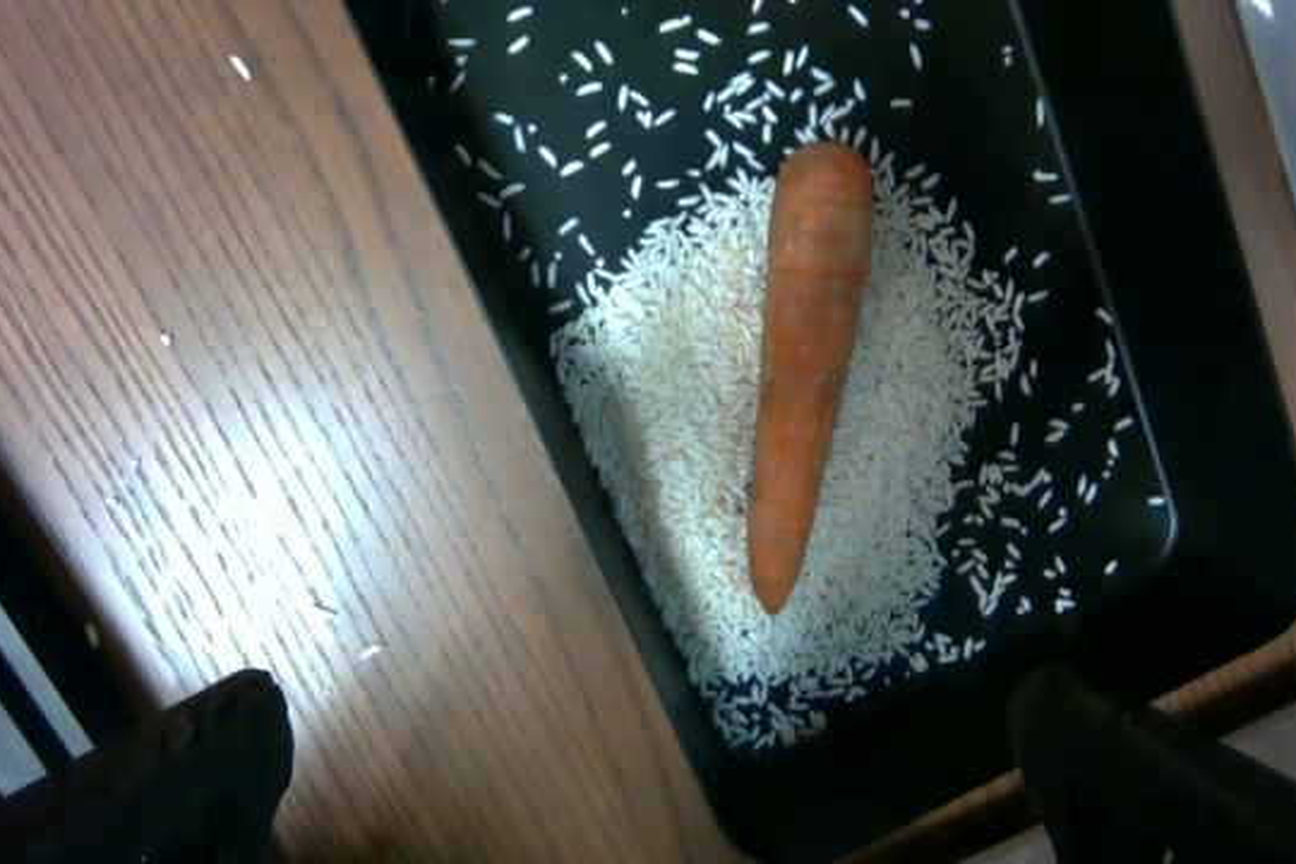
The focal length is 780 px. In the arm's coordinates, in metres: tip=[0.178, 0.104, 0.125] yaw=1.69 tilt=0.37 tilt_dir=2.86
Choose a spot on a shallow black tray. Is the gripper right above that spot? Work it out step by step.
Shallow black tray: at (1208, 591)
Going straight down, the gripper lands at: (575, 502)
Offset right in the picture ≈ 0.197 m
Offset up in the picture ≈ -0.032 m
Picture right, in the arm's axes = (cos(yaw), sin(yaw)) = (cos(1.69), sin(1.69)) = (-0.119, 0.993)
Picture up, in the arm's axes = (-sin(yaw), cos(yaw)) = (-0.993, -0.119)
Move = offset right × picture right + offset up × picture up = 0.197 × (-0.119, 0.993) + (-0.032) × (-0.993, -0.119) = (0.008, 0.199) m
New position = tip + move = (0.178, 0.104) + (0.008, 0.199) = (0.186, 0.303) m
Length of the move = √(0.008² + 0.199²) = 0.199 m
Lined up (within 0.02 m)? 0.199 ≥ 0.02, so no
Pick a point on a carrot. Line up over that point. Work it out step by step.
Carrot: at (824, 200)
Going straight down, the gripper lands at: (575, 502)
Offset right in the picture ≈ 0.063 m
Offset up in the picture ≈ 0.081 m
Picture right, in the arm's axes = (cos(yaw), sin(yaw)) = (cos(1.69), sin(1.69)) = (-0.119, 0.993)
Picture up, in the arm's axes = (-sin(yaw), cos(yaw)) = (-0.993, -0.119)
Move = offset right × picture right + offset up × picture up = 0.063 × (-0.119, 0.993) + 0.081 × (-0.993, -0.119) = (-0.088, 0.053) m
New position = tip + move = (0.178, 0.104) + (-0.088, 0.053) = (0.090, 0.157) m
Length of the move = √((-0.088)² + 0.053²) = 0.103 m
Lined up to begin with (within 0.02 m)? 0.103 ≥ 0.02, so no
